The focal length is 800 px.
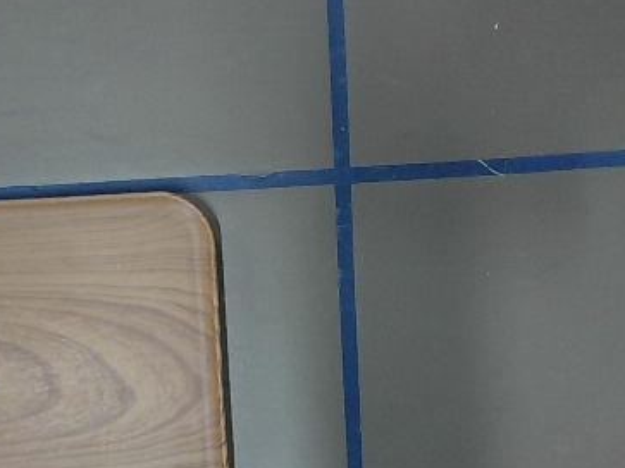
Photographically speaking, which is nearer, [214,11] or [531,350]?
[214,11]

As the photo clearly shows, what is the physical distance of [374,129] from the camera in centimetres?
49.7

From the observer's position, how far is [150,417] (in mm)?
501

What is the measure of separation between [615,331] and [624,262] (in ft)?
0.14

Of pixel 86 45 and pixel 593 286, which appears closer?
pixel 86 45

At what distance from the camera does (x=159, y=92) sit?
1.586 ft

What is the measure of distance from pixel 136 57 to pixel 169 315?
0.528ft

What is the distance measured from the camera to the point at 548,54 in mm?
502

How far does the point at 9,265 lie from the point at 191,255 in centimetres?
11.5

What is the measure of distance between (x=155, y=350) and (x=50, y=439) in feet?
0.30

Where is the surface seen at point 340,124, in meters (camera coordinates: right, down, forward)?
(0.016, -0.067, 0.495)

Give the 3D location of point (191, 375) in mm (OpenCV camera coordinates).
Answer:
(-77, 91, 501)

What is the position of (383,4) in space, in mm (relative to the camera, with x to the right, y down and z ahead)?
(42, -138, 490)

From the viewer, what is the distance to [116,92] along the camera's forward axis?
48.1cm

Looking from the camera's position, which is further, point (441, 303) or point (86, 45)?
point (441, 303)

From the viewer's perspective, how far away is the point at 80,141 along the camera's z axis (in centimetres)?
48.2

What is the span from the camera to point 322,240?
50.1 centimetres

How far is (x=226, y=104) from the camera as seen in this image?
0.49 meters

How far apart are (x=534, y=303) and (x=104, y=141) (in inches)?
11.32

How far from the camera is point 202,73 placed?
1.590 ft

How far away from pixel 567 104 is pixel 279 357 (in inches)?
9.27
